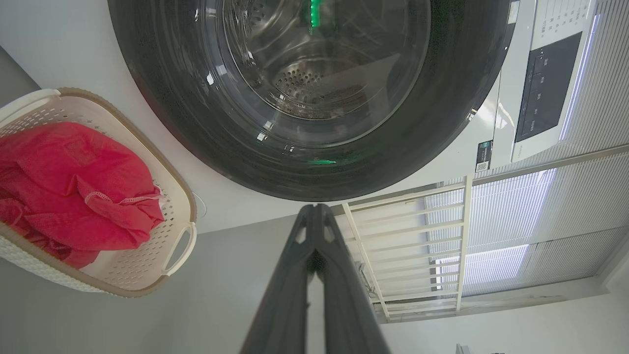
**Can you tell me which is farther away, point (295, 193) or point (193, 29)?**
Point (295, 193), I'd say.

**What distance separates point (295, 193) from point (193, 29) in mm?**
283 millimeters

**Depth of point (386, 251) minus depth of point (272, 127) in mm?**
Looks like 1562 millimeters.

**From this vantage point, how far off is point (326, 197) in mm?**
Close to 438 millimeters.

